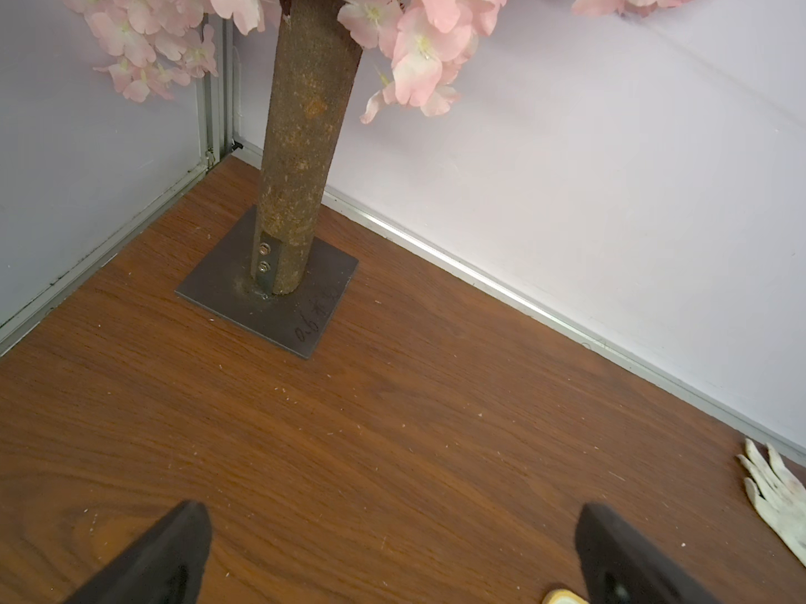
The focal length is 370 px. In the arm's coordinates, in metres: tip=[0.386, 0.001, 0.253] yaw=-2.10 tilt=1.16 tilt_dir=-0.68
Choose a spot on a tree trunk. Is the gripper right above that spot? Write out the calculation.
Tree trunk: at (318, 55)
Where the gripper would land: (285, 572)
Gap right in the image ≈ -0.045 m (as if seen from straight overhead; perspective puts the point's pixel right of the landing spot)
Gap up in the image ≈ 0.218 m
Image right, in the arm's axes = (cos(yaw), sin(yaw)) = (cos(-2.10), sin(-2.10)) = (-0.505, -0.863)
Image up, in the arm's axes = (-sin(yaw), cos(yaw)) = (0.863, -0.505)
Move = gap right × image right + gap up × image up = -0.045 × (-0.505, -0.863) + 0.218 × (0.863, -0.505) = (0.211, -0.071) m
New position = tip + move = (0.386, 0.001) + (0.211, -0.071) = (0.597, -0.070) m
Distance to move = √(0.211² + (-0.071)²) = 0.223 m
Lined up (within 0.02 m)? 0.223 ≥ 0.02, so no
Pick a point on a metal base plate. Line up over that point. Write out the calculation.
Metal base plate: at (285, 318)
Where the gripper would land: (285, 572)
Gap right in the image ≈ -0.034 m
Gap up in the image ≈ 0.200 m
Image right, in the arm's axes = (cos(yaw), sin(yaw)) = (cos(-2.10), sin(-2.10)) = (-0.505, -0.863)
Image up, in the arm's axes = (-sin(yaw), cos(yaw)) = (0.863, -0.505)
Move = gap right × image right + gap up × image up = -0.034 × (-0.505, -0.863) + 0.200 × (0.863, -0.505) = (0.190, -0.072) m
New position = tip + move = (0.386, 0.001) + (0.190, -0.072) = (0.576, -0.071) m
Distance to move = √(0.190² + (-0.072)²) = 0.203 m
Lined up before the move (within 0.02 m)? 0.203 ≥ 0.02, so no
